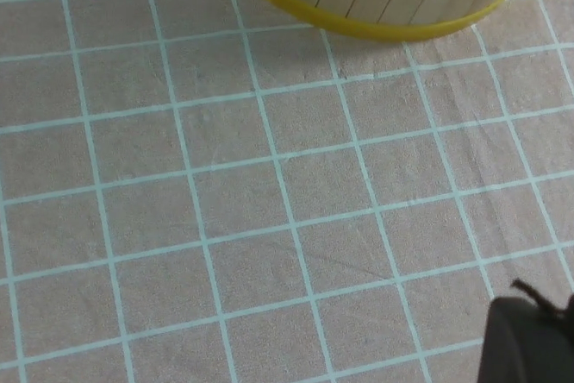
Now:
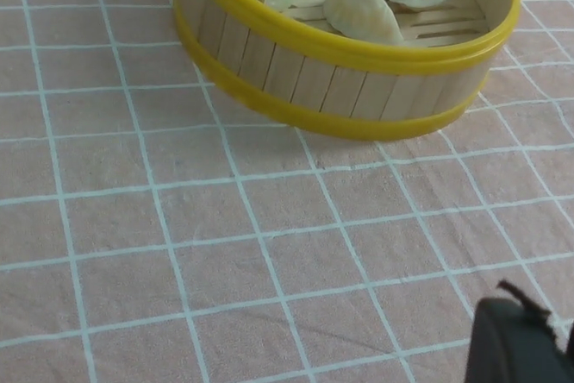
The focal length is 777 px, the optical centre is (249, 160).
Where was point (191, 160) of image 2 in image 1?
[213, 73]
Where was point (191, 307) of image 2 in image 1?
[207, 235]
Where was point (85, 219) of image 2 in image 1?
[110, 143]
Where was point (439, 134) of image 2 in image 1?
[472, 31]
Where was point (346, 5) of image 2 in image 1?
out of view
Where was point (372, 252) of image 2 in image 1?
[384, 172]
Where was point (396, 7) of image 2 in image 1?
out of view
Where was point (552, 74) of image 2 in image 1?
out of view
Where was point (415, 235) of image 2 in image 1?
[430, 153]
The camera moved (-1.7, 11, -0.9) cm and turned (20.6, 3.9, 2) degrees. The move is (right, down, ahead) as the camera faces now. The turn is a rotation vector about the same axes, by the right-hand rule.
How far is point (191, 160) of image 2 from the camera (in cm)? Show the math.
Match in image 1: (213, 73)
Lens distortion: small
With the camera's turn undone = (213, 73) rotated by (-20.6, -3.9, -2) degrees = (159, 359)
Parallax in y = 359 - 160 = 199 px
Pixels from centre = 359 - 160 = 199 px
Depth = (focal length * move down - pixels from centre * move ahead) / parallax = (777 * 11 - 199 * (-0.9)) / 199 = (8547 - (-179.1)) / 199 = 8726.1 / 199 = 43.8 cm
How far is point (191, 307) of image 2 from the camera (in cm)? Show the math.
Match in image 1: (207, 235)
Lens distortion: small
With the camera's turn undone = (207, 235) rotated by (-20.6, -3.9, -2) degrees = (154, 545)
Parallax in y = 545 - 307 = 238 px
Pixels from centre = 545 - 160 = 385 px
Depth = (focal length * move down - pixels from centre * move ahead) / parallax = (777 * 11 - 385 * (-0.9)) / 238 = (8547 - (-346.5)) / 238 = 8893.5 / 238 = 37.4 cm
